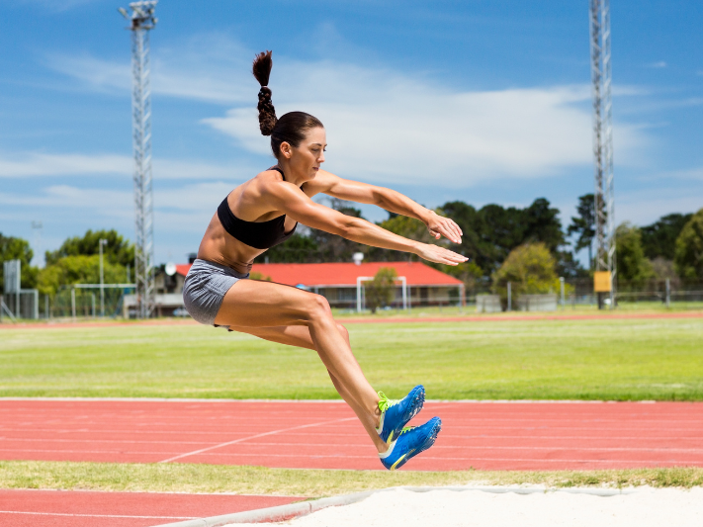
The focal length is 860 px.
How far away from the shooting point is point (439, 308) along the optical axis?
61.0m

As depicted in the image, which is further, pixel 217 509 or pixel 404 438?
pixel 217 509

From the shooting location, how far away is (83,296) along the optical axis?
63309 mm

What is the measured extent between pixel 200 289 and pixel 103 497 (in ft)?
9.30

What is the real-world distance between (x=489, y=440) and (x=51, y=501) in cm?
494

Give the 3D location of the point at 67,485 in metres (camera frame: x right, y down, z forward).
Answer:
(-2.44, 1.91, 7.32)

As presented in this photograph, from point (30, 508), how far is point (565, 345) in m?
22.2

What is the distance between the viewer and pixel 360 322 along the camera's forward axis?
4686 cm

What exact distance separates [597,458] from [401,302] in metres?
62.8

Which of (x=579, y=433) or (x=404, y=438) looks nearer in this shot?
(x=404, y=438)

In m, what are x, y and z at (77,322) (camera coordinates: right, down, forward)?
(-18.40, 3.99, 57.21)

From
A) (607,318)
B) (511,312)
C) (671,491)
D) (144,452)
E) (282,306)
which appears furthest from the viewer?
(511,312)

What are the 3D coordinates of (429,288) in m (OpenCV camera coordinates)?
(7.01, 2.22, 77.01)

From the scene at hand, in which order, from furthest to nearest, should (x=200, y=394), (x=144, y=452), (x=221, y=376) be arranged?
(x=221, y=376), (x=200, y=394), (x=144, y=452)

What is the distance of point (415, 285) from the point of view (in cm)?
7405

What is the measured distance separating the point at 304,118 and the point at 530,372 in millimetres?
15624

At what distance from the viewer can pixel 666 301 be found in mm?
53736

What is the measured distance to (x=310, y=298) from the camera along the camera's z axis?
475cm

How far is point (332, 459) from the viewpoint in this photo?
349 inches

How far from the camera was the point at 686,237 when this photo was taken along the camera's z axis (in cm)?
7277

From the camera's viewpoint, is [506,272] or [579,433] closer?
[579,433]

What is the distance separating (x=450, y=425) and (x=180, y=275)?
70.5m

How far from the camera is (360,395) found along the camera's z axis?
4756 millimetres
